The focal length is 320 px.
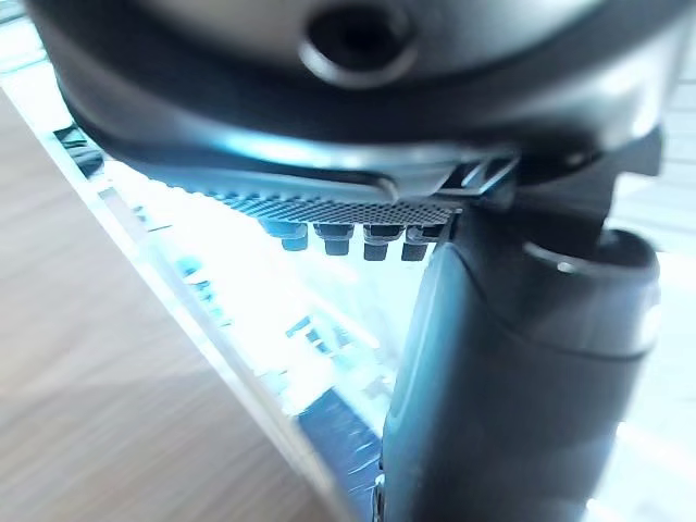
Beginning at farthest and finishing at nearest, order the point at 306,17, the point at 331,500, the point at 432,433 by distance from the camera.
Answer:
the point at 331,500 → the point at 432,433 → the point at 306,17

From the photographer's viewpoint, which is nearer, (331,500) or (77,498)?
(77,498)

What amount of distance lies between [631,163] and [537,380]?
3.2 centimetres

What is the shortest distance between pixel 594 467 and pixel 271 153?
2.72 inches

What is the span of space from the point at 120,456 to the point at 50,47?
0.232m

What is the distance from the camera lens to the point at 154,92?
0.133ft

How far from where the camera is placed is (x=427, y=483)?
64 millimetres

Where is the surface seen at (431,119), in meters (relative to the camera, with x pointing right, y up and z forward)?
(0.009, 0.021, 0.042)

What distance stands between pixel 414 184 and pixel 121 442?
0.772ft

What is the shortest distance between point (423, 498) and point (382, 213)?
61 mm

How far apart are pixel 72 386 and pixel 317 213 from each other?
190 millimetres

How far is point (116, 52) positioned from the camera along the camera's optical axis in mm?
38

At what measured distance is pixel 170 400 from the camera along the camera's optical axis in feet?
0.669

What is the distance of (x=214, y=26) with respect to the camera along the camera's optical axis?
0.037 m

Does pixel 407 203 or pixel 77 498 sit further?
pixel 77 498

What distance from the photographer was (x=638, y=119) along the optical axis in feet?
0.134

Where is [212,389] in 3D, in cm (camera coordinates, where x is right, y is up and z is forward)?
(-10.0, -7.4, 21.7)

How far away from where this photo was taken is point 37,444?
0.170 meters

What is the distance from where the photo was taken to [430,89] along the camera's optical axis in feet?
0.133

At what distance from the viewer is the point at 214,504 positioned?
23.1cm

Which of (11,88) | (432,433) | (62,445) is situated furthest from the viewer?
(62,445)

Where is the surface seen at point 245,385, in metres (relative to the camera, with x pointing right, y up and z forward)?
(-0.082, -0.075, 0.229)
